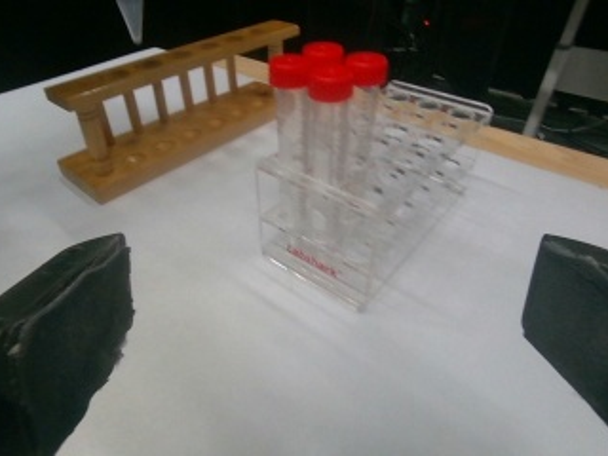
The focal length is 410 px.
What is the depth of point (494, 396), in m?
0.201
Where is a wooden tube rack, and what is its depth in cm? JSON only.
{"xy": [124, 158], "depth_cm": 34.8}
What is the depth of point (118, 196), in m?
0.332
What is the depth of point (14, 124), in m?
0.435
